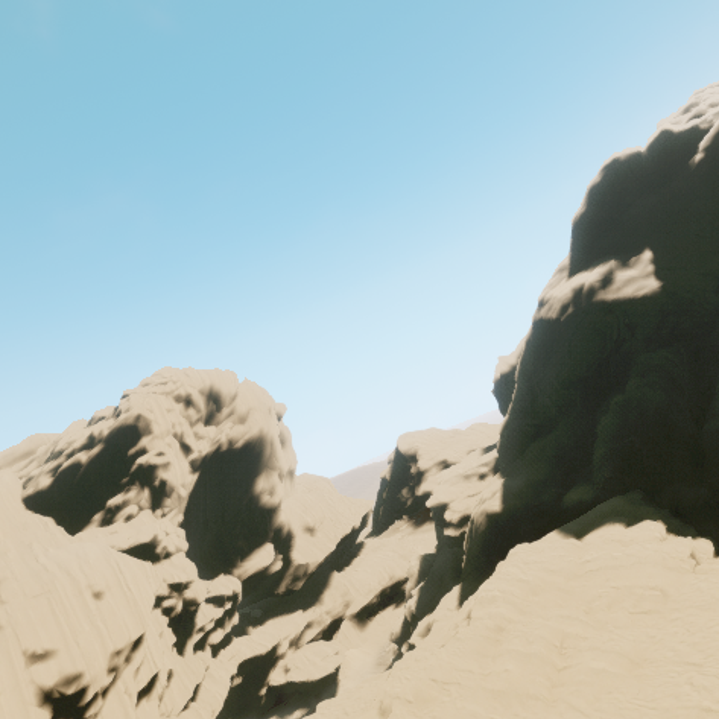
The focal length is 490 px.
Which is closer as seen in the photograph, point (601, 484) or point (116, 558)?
point (601, 484)

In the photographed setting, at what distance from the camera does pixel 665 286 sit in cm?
3981

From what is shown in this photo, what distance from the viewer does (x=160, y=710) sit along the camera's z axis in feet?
144

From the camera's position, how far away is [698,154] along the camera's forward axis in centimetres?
4434

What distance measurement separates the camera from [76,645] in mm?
39315

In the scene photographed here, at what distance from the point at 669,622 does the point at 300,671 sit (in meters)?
53.2

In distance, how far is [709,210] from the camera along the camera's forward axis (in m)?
42.7

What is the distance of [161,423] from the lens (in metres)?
62.8

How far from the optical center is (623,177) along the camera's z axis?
2000 inches

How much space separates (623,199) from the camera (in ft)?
165

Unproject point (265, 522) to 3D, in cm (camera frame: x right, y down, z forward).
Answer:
(-1407, 2487, 7492)

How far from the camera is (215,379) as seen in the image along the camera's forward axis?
236ft

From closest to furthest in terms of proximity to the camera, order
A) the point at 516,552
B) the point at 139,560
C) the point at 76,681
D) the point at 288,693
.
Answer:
the point at 516,552
the point at 76,681
the point at 139,560
the point at 288,693

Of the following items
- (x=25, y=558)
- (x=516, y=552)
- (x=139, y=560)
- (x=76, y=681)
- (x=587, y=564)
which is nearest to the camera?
(x=587, y=564)

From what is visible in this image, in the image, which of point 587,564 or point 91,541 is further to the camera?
point 91,541

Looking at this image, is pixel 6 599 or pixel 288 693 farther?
pixel 288 693

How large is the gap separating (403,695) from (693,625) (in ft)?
50.3

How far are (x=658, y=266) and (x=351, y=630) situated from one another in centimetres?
6476

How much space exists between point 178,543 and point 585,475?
45.3 metres

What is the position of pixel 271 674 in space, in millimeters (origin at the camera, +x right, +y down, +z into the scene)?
(-11313, 41241, 64009)

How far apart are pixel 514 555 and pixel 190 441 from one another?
150 feet

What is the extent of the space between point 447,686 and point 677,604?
12.8 meters

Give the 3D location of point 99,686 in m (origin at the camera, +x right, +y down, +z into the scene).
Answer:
(-19.86, 25.24, 38.71)
